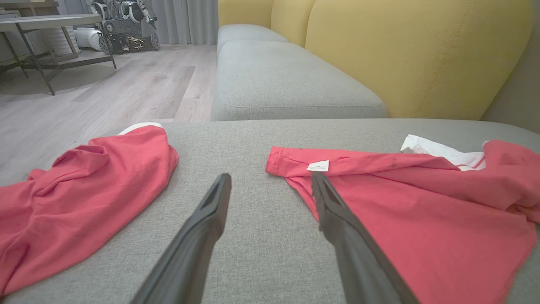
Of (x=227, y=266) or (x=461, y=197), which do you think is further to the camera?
(x=461, y=197)

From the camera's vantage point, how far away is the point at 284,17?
6.157 ft

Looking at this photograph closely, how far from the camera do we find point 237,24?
7.783ft

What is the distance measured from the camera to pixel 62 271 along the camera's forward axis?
17.4cm

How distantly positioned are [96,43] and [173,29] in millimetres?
1061

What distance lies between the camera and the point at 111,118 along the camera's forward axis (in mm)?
1166

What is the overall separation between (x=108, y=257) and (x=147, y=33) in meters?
3.464

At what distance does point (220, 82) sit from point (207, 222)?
0.742 metres

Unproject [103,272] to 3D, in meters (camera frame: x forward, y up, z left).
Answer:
(0.175, -0.099, 0.148)

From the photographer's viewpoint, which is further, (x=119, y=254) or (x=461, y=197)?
(x=461, y=197)

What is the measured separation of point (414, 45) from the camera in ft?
1.977

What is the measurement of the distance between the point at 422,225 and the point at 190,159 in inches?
11.96

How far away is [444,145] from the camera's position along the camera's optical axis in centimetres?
35.0

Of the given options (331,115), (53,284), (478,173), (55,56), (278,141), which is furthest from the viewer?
(55,56)

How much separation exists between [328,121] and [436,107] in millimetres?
428

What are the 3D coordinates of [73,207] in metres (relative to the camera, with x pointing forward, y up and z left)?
(0.187, -0.044, 0.186)

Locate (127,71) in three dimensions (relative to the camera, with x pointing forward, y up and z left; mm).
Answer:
(1893, 842, 1345)

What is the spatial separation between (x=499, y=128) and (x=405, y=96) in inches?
10.07

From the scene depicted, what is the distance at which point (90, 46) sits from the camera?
2.498 m

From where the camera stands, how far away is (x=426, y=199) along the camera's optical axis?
0.225 metres

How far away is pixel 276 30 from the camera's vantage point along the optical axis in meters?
2.135

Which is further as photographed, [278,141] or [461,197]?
[278,141]

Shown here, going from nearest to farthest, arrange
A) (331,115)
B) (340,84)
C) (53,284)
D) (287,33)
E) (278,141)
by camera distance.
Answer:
1. (53,284)
2. (278,141)
3. (331,115)
4. (340,84)
5. (287,33)
